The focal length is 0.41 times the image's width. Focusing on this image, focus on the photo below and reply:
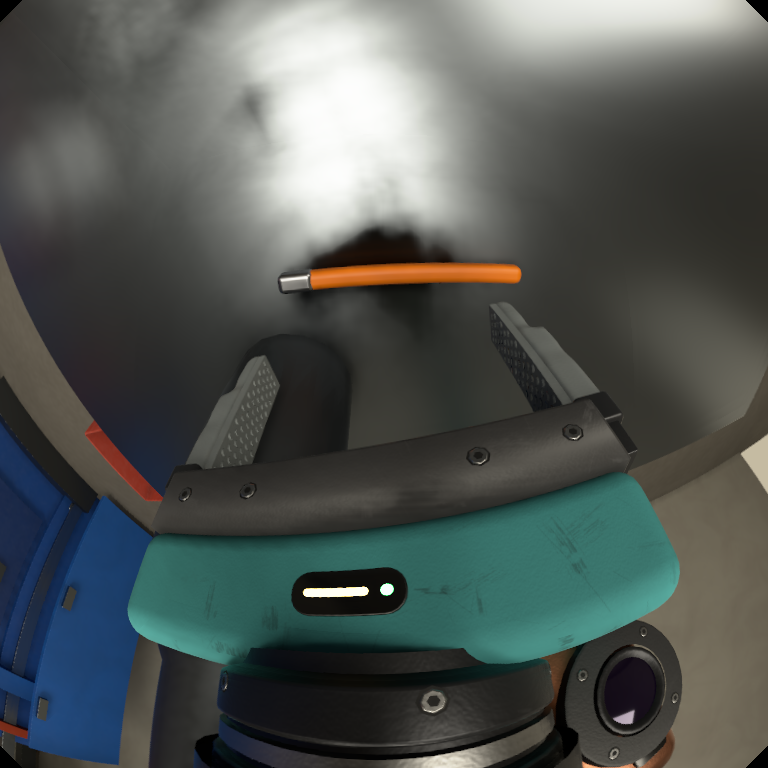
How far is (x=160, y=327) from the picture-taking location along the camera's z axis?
22.2cm

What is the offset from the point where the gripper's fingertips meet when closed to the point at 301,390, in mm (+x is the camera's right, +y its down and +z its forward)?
(-46, 22, 36)

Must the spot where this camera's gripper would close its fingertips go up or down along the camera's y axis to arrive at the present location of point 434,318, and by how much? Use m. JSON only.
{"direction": "up", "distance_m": 0.030}

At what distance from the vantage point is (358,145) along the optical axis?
156 mm

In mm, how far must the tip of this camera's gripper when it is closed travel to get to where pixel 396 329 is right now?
86

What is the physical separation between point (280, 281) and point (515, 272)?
0.518 ft

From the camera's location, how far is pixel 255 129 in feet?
0.471

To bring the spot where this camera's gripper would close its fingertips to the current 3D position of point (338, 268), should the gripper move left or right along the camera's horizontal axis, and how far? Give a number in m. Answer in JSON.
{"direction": "left", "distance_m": 0.026}

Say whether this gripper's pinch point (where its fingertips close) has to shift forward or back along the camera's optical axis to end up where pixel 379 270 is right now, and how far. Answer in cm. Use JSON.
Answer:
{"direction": "forward", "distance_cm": 4.4}

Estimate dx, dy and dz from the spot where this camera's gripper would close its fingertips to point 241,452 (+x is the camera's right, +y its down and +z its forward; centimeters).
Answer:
(-5.2, 4.5, -3.9)

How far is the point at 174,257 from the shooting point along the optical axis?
189 millimetres

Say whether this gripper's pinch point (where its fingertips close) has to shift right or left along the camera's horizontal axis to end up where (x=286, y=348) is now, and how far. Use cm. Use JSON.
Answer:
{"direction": "left", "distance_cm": 6.5}

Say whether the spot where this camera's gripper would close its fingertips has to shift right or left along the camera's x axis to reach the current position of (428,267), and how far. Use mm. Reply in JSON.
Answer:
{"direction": "right", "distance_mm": 32}

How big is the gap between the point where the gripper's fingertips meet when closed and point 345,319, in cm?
8.5

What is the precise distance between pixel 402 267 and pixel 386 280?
0.013 meters

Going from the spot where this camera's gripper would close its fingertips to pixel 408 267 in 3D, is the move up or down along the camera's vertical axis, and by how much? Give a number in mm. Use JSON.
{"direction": "up", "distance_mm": 57}

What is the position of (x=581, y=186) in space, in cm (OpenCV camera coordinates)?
(14.0, -14.0, 16.5)

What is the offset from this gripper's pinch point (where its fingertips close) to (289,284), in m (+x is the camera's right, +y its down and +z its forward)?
(-0.059, -0.047, 0.045)

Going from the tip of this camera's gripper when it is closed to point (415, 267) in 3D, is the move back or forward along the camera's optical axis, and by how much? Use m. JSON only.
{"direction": "forward", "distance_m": 0.044}
